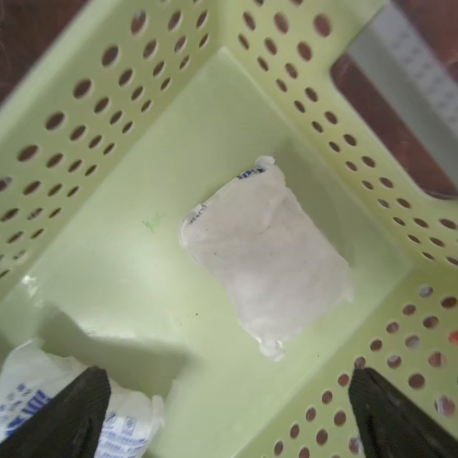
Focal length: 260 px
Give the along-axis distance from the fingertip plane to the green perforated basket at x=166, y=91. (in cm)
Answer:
9.6 cm more.
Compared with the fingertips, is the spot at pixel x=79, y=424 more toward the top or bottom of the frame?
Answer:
The spot at pixel x=79, y=424 is closer to the bottom edge than the fingertips.
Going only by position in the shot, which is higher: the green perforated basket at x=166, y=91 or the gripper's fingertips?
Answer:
The green perforated basket at x=166, y=91 is higher in the shot.
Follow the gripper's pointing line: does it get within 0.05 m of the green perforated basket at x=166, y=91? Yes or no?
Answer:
no
